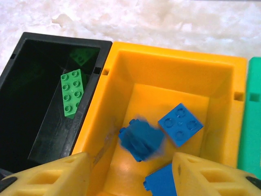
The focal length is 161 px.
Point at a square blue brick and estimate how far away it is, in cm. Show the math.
Location: (180, 124)
Opposite edges: (170, 111), (191, 137)
Size in pixels = √((191 - 170)² + (137 - 111)²) = 33 px
Actual size ≈ 3.1 cm
Depth = focal length × actual size / size in pixels = 161 × 3.1 / 33 = 15.1 cm
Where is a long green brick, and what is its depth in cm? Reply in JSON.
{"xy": [72, 93], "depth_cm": 21.9}
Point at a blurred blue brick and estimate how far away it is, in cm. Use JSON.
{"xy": [141, 139], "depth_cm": 16.4}
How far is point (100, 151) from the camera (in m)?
0.16
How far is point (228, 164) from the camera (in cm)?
10.9
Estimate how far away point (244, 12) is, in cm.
22.5
